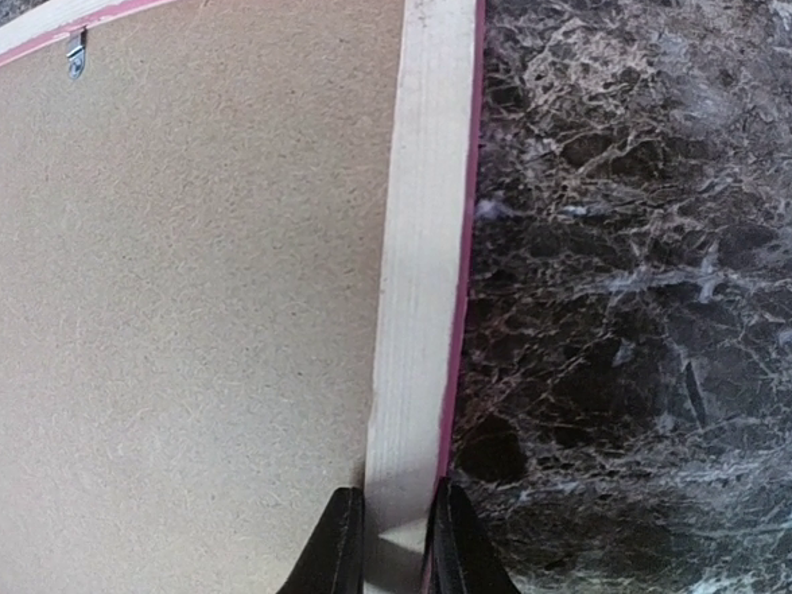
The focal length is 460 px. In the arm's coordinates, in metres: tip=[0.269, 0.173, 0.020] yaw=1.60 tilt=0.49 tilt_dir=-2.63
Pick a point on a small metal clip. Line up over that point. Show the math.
Small metal clip: at (77, 42)
Spot straight below the gripper: (409, 483)
Error right in the image ≈ -0.109 m
Error up in the image ≈ 0.128 m
Image right, in the arm's axes = (cos(yaw), sin(yaw)) = (cos(1.60), sin(1.60)) = (-0.029, 1.000)
Image up, in the arm's axes = (-sin(yaw), cos(yaw)) = (-1.000, -0.029)
Move = error right × image right + error up × image up = -0.109 × (-0.029, 1.000) + 0.128 × (-1.000, -0.029) = (-0.125, -0.113) m
New position = tip + move = (0.269, 0.173) + (-0.125, -0.113) = (0.144, 0.060) m
Distance to move = √((-0.125)² + (-0.113)²) = 0.169 m
Lined up to begin with (within 0.02 m)? 0.169 ≥ 0.02, so no
